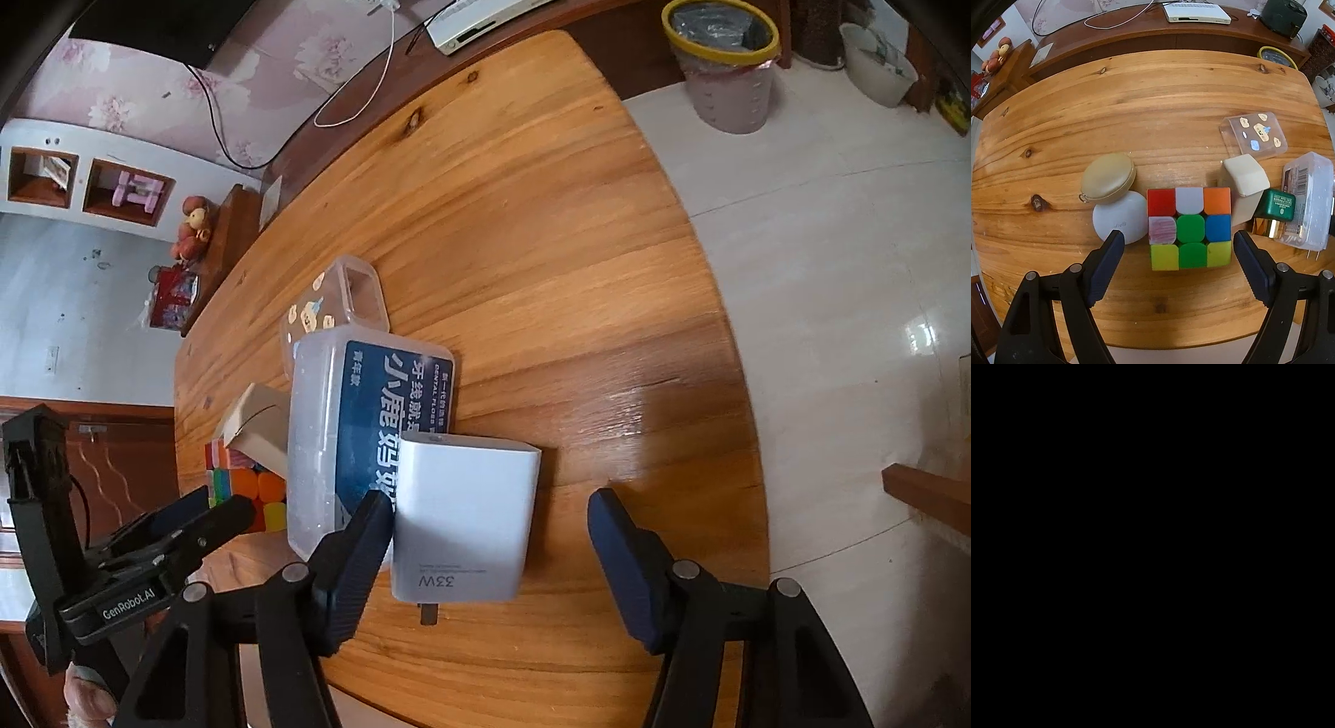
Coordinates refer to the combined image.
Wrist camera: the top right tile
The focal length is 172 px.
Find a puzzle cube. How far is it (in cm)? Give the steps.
Location: (1190, 228)
Opposite edges: (1149, 230), (1230, 225)
Size in the image = sqrt((1230 - 1149)**2 + (230 - 225)**2) = 81 px
Physical size ~ 5.1 cm
Distance = focal length * physical size / size in the image = 172 * 5.1 / 81 = 10.8 cm
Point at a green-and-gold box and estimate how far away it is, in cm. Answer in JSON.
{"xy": [1274, 214], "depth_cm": 12.5}
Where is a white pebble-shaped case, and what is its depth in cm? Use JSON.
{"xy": [1118, 217], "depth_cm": 13.1}
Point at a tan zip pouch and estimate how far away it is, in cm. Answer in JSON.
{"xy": [1107, 178], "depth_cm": 12.8}
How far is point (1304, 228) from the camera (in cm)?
11.0
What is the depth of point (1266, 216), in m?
0.130
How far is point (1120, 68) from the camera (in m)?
0.173
